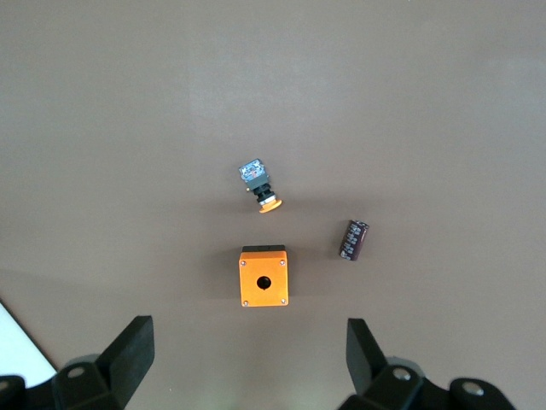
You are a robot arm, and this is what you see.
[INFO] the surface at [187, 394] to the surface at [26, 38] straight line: 25.4 inches
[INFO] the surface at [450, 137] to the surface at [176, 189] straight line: 17.5 inches
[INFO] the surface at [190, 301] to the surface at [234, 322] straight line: 3.4 inches
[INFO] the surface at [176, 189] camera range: 20.9 inches
